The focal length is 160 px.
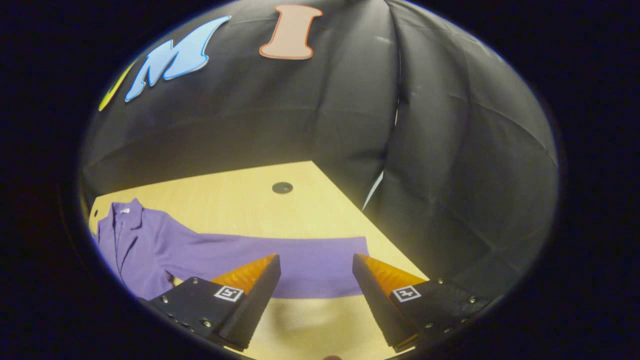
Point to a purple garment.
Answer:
[150, 245]

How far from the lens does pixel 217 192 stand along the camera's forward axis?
0.355 meters

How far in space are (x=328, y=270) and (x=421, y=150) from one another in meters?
0.478

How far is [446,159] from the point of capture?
1.240 feet

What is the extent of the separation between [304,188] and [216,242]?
268 mm

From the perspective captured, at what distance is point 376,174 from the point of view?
2.200ft

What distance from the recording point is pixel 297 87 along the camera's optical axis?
403 millimetres

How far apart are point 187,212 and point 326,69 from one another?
0.597m

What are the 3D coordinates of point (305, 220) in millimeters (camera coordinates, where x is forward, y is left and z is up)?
(319, 31, -85)

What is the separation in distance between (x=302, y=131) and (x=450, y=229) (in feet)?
2.037

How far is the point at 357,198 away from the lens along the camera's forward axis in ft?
2.372

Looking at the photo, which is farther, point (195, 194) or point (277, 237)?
point (195, 194)

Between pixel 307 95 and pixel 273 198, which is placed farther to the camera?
pixel 307 95

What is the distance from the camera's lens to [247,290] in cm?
7.2

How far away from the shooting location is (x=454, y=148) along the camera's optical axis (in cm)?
34.9

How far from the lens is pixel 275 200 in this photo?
365 mm

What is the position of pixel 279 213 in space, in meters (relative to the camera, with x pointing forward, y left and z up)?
(0.329, 0.087, -0.071)

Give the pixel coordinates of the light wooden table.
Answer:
(240, 205)

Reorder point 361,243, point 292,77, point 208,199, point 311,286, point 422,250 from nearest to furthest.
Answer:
point 311,286
point 361,243
point 208,199
point 292,77
point 422,250
